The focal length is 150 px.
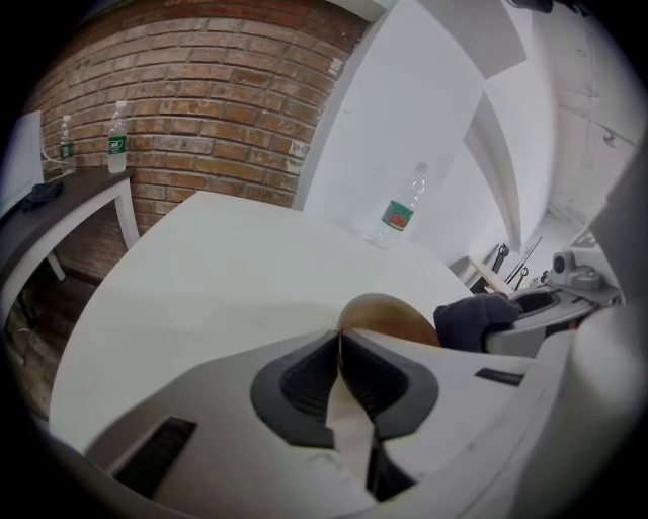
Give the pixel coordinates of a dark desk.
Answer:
(61, 208)

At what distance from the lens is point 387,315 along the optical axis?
0.480 feet

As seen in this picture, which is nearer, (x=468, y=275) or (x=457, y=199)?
(x=457, y=199)

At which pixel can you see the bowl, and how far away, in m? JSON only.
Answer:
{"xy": [394, 318], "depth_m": 0.148}

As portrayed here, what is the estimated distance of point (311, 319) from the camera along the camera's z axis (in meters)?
0.151

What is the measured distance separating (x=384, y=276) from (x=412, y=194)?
197 millimetres

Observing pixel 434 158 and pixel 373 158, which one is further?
pixel 434 158

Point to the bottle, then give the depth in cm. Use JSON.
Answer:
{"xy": [400, 208], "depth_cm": 31.4}

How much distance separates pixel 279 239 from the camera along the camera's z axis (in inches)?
9.40

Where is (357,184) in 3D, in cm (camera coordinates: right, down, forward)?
(6.7, -18.4, 36.1)

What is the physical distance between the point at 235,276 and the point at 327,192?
0.289m

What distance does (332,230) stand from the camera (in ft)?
1.131

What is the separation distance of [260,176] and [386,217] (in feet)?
1.338

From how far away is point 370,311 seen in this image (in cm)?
14.1

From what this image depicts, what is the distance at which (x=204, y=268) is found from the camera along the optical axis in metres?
0.138

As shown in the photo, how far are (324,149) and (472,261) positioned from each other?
71.69 inches

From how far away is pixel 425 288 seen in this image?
0.305 meters

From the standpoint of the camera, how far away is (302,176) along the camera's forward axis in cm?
44.2

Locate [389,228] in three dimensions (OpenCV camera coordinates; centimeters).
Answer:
(13.5, -6.7, 33.9)

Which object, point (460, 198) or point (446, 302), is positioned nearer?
point (446, 302)
